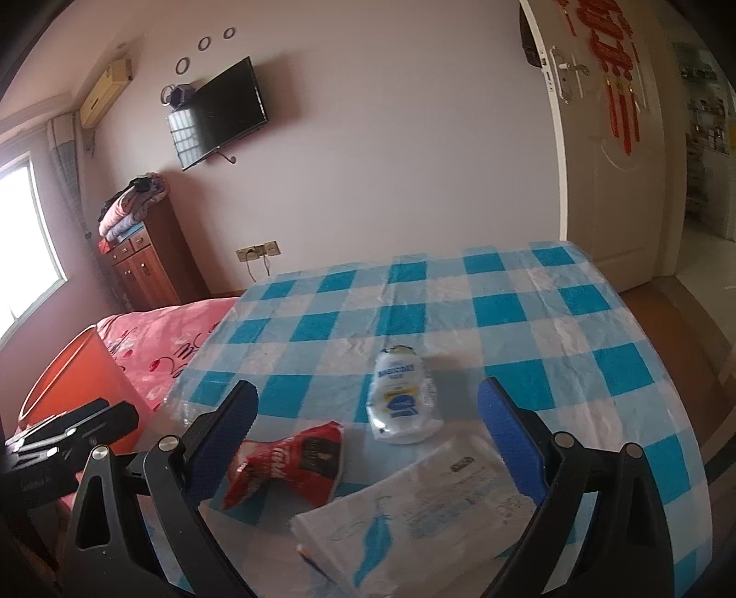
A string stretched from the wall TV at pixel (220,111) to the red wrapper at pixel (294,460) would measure 1679 millimeters.
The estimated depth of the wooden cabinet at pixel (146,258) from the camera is 1575 millimeters.
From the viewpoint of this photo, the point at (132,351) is 664 millimeters away.
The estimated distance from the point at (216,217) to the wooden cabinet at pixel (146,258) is 657 millimeters.
